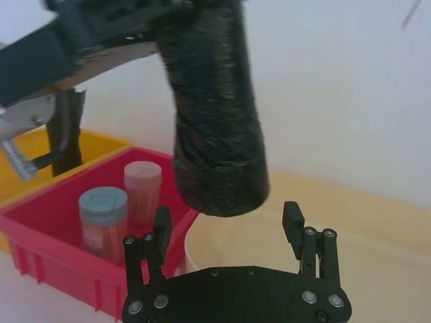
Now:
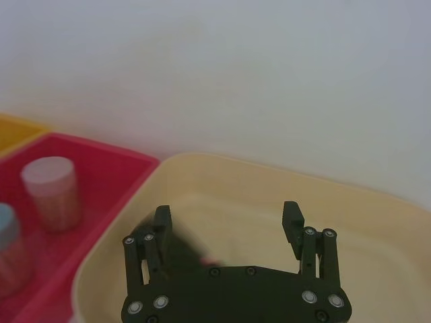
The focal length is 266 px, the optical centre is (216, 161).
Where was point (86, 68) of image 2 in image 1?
[170, 96]
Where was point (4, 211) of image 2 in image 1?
[121, 192]
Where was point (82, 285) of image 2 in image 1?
[189, 248]
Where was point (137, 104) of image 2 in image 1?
hidden
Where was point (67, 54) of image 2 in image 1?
[157, 85]
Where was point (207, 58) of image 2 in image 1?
[274, 89]
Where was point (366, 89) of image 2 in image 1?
[408, 115]
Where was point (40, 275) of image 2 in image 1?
hidden
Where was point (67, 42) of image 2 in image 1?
[158, 75]
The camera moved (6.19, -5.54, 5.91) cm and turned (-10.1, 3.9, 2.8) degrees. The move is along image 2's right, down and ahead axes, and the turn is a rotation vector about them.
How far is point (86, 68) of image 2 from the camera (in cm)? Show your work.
Match in image 1: (170, 96)
Lens distortion: small
Without the rotation = (170, 96) rotated by (10.1, -3.9, -2.8) degrees = (143, 45)
Disparity in x = 143 - 86 = 57 px
Pixels from centre = 143 - 216 = -73 px
Depth = (focal length · move right - pixels from centre · move ahead) / disparity = (266 · 6.19 - (-73) · 5.91) / 57 = (1646.54 - (-431.43)) / 57 = 2077.97 / 57 = 36.5 cm
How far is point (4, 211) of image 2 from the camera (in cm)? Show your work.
Match in image 1: (121, 192)
Lens distortion: small
Without the rotation = (121, 192) rotated by (10.1, -3.9, -2.8) degrees = (101, 150)
Disparity in x = 101 - 4 = 97 px
Pixels from centre = 101 - 216 = -115 px
Depth = (focal length · move right - pixels from centre · move ahead) / disparity = (266 · 6.19 - (-115) · 5.91) / 97 = (1646.54 - (-679.65)) / 97 = 2326.19 / 97 = 24.0 cm
